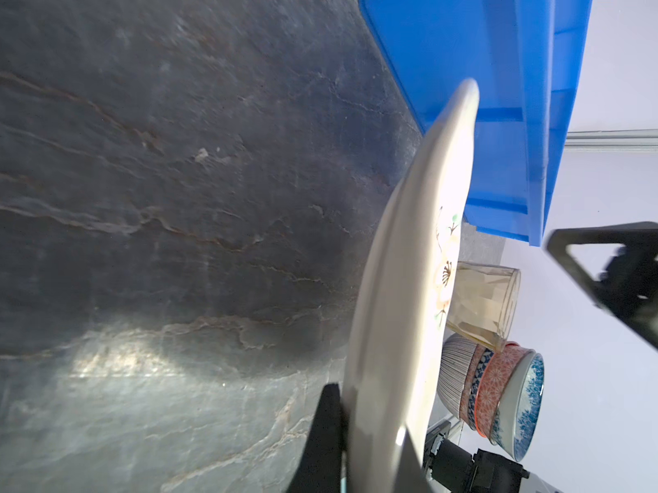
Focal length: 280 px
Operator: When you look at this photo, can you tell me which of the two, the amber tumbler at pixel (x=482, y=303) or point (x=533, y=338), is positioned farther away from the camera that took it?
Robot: point (x=533, y=338)
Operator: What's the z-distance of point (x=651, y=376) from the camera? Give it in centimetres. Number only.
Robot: 53.1
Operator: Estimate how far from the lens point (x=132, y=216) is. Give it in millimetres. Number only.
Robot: 105
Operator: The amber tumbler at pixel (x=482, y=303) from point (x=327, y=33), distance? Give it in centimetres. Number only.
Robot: 24.1
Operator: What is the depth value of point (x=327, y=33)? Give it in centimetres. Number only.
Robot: 15.1
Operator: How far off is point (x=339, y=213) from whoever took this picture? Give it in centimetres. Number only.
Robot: 18.7
